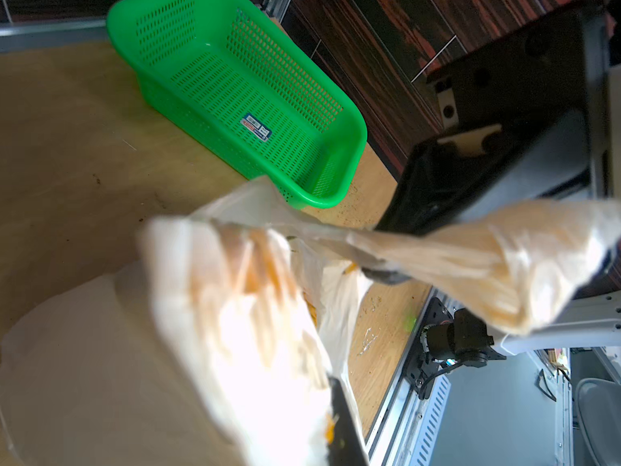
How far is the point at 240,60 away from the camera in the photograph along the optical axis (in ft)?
1.74

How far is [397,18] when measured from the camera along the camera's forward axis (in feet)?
1.81

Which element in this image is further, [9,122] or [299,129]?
[299,129]

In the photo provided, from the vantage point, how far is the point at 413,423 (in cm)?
47.5

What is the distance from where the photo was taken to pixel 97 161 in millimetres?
365

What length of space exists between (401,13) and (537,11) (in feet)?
0.75

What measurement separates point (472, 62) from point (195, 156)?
0.41 metres

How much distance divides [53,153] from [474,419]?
2.705ft

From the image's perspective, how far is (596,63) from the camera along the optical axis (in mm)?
87

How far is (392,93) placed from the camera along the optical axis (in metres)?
0.63

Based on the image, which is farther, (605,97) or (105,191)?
(105,191)

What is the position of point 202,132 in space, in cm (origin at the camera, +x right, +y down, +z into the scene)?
(-15.7, -13.7, 40.6)

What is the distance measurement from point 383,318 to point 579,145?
0.47m

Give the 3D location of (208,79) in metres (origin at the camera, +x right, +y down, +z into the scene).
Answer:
(-0.180, -0.255, 0.493)

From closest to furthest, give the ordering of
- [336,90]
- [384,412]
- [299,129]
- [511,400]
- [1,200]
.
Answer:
1. [1,200]
2. [384,412]
3. [336,90]
4. [299,129]
5. [511,400]

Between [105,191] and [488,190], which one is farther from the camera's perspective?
[105,191]

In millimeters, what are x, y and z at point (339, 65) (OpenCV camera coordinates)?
(72, -382, 667)

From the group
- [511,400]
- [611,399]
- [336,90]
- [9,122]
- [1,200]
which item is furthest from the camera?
[611,399]

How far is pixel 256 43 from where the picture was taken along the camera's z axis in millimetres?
503

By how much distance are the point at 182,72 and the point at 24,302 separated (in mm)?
377

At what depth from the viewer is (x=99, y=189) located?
35.5 centimetres

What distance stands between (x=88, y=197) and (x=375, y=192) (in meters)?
0.53

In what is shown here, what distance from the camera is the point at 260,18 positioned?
0.48m
